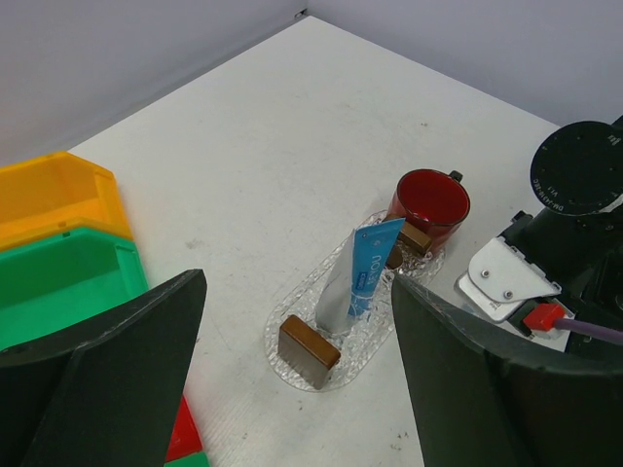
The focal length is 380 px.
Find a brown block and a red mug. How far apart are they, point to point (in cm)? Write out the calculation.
Brown block: pixel (306, 350), depth: about 33.8 cm
Red mug: pixel (431, 197), depth: about 50.1 cm
Gap in the image plane: about 22.4 cm
Depth gap = 50.1 - 33.8 = 16.3 cm
Straight-line distance = sqrt(gap in the image plane^2 + depth gap^2) = sqrt(22.4^2 + 16.3^2) = 27.7 cm
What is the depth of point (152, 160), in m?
0.564
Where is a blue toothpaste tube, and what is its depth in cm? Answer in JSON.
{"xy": [375, 240], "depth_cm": 33.1}
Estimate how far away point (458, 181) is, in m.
0.495
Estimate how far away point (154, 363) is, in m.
0.104
